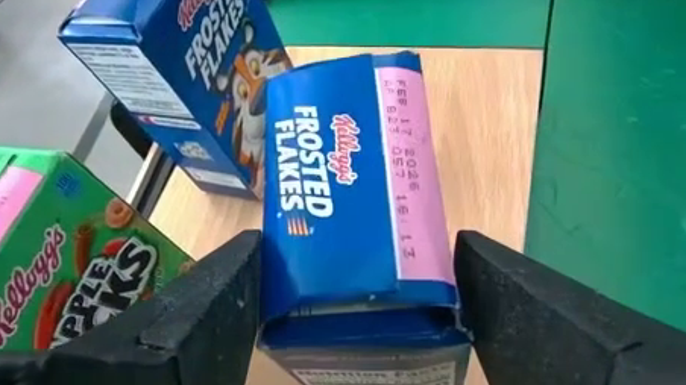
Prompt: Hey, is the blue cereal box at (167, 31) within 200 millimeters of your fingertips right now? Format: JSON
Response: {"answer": true}

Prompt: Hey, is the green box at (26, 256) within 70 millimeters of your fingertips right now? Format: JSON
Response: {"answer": false}

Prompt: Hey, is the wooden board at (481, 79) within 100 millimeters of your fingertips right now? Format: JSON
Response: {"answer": false}

